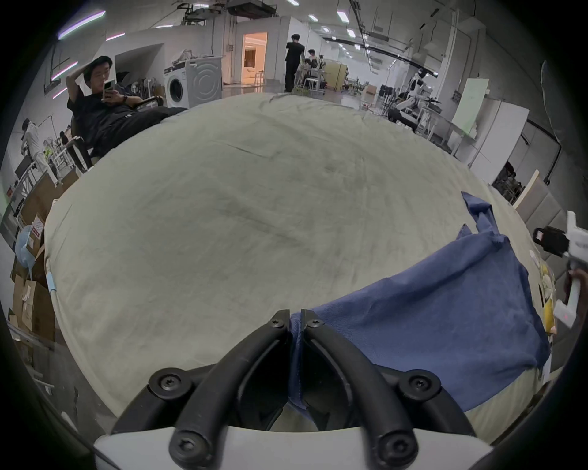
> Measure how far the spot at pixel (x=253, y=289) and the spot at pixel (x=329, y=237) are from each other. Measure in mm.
92
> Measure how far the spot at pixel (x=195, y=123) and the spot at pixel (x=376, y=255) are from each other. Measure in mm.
530
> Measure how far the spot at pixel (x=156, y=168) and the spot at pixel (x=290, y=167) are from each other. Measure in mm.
236
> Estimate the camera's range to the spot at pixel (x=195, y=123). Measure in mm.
369
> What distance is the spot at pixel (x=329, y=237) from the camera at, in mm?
178
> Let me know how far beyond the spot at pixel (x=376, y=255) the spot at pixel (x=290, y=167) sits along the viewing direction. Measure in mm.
78
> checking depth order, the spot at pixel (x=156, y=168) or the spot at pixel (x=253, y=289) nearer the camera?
spot at pixel (x=253, y=289)
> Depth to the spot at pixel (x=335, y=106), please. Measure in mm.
644
